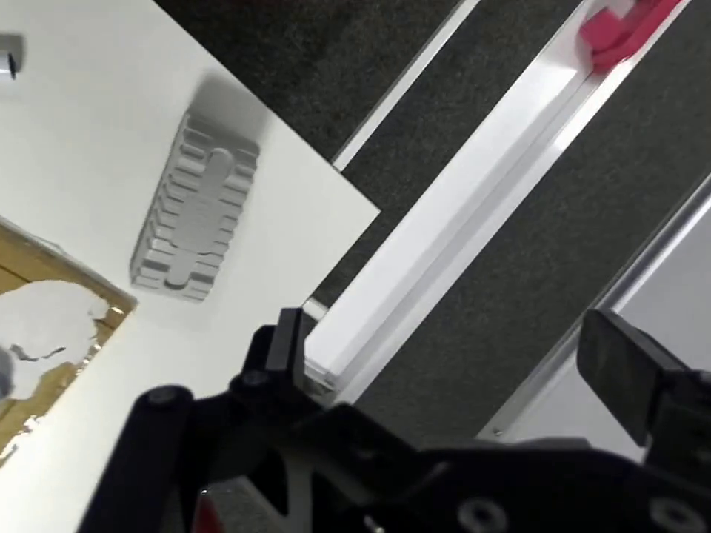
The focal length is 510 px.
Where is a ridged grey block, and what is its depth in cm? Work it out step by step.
Pixel: (204, 187)
Edges: (165, 293), (225, 131)
Apparent size = sqrt((225 - 165)**2 + (293 - 131)**2) = 173 px
Physical size ~ 12.8 cm
Distance from the camera = focal length * physical size / apparent size = 510 * 12.8 / 173 = 37.7 cm
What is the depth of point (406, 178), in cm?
132.2
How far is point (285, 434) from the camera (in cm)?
9.6
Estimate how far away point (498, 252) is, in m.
1.52
